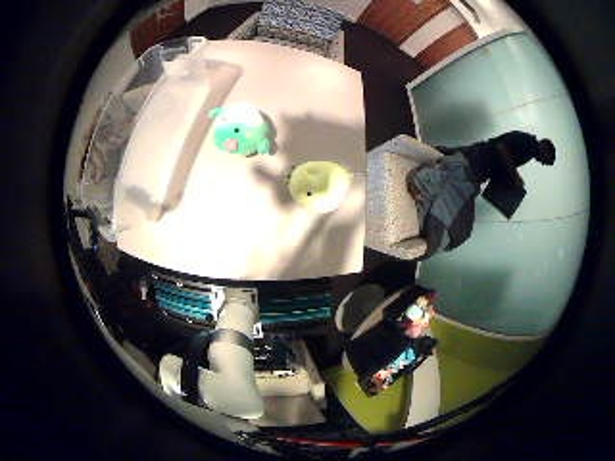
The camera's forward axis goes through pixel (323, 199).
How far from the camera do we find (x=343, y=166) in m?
0.432

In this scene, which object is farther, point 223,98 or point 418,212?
point 418,212

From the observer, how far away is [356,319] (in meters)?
1.177

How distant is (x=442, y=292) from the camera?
4.101 ft

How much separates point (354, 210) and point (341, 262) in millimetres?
161

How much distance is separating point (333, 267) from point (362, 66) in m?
2.623

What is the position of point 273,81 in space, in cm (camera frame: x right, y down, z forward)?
(-16.8, -36.5, 36.4)

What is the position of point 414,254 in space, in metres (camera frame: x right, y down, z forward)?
(0.546, 0.362, 0.777)

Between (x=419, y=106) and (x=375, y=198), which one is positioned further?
(x=419, y=106)

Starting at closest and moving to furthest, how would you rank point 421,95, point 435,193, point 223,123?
point 223,123 → point 435,193 → point 421,95

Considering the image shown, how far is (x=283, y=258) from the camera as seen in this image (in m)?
0.342

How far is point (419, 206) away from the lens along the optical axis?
1.024m

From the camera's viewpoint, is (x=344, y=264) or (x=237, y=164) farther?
(x=344, y=264)

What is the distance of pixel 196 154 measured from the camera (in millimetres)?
276

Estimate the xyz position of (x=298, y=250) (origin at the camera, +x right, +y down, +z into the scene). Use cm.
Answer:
(-7.2, 14.1, 35.9)

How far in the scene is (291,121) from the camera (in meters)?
0.379

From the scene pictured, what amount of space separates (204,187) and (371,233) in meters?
1.064

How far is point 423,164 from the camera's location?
43.70 inches

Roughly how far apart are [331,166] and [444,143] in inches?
81.75

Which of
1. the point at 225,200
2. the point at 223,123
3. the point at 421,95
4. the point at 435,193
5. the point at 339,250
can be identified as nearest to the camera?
the point at 223,123

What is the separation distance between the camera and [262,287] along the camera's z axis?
0.352 metres

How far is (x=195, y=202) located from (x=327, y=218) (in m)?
0.347

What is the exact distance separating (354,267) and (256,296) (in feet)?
0.996
